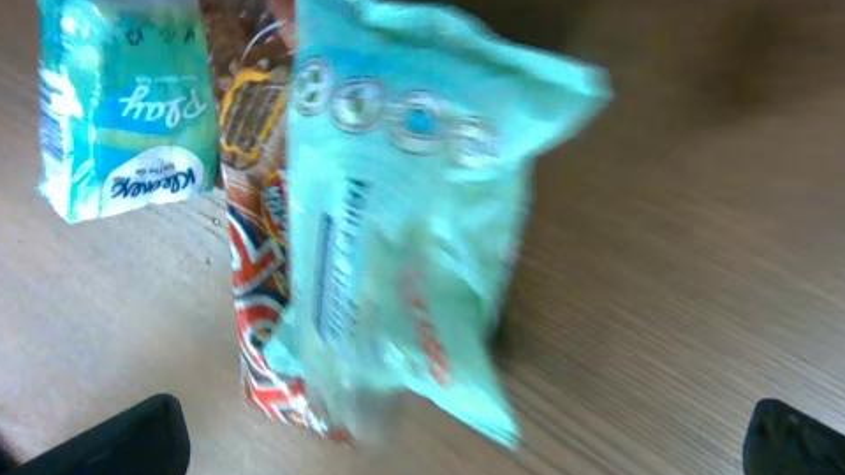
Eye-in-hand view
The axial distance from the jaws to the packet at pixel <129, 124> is 0.100 meters.
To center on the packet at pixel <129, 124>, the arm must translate left.
